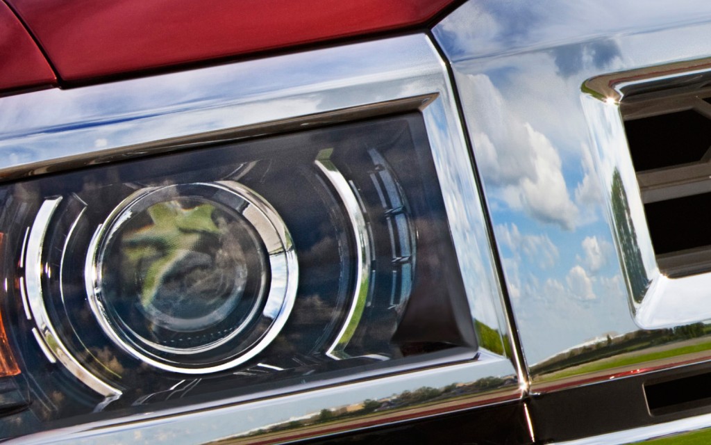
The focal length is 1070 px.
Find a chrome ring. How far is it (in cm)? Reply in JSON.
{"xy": [268, 304], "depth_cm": 50.7}
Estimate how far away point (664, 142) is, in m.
0.546
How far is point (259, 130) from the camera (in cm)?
50.4
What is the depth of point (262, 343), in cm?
50.7
